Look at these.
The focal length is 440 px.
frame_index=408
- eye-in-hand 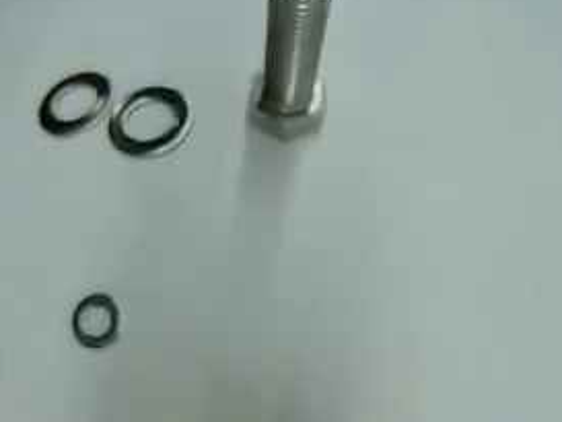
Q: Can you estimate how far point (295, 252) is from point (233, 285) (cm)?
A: Straight line: 2.5cm.
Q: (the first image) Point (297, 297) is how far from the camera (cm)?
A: Close to 14.6cm.
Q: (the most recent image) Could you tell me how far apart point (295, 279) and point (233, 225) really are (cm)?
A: About 2.9cm, straight-line.
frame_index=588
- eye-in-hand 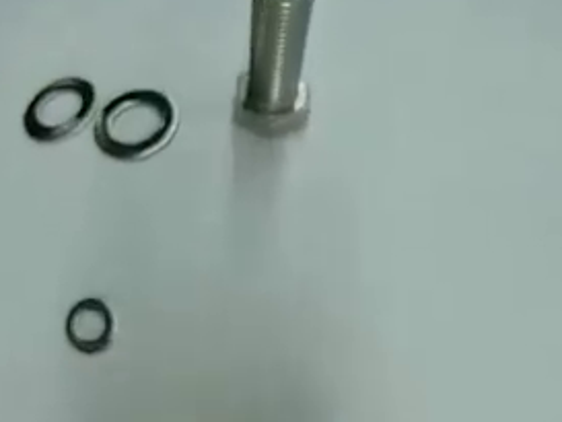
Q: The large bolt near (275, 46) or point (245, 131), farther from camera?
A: Point (245, 131) is further away.
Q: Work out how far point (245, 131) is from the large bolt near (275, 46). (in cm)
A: Roughly 4.3cm.
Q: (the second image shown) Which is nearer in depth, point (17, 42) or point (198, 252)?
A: It's point (198, 252).
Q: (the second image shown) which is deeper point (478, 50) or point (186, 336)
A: Point (478, 50), it's more distant.
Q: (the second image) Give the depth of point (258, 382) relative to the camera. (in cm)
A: It's roughly 13.2cm from the lens.
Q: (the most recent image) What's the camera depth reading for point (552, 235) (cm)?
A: Its depth is about 16.7cm.
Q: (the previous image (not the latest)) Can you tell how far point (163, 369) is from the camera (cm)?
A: Estimated at 13.3cm.
